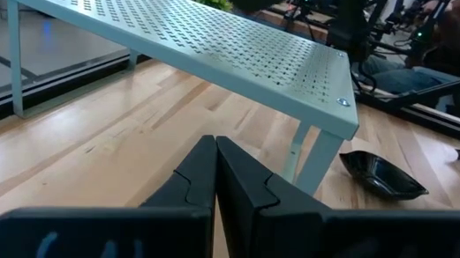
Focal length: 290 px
gripper line-up move for the leaf-shaped black dish located at [376, 173] ... right by 24 cm, then down by 17 cm
axial distance tip to the leaf-shaped black dish located at [376, 173] ... 23 cm
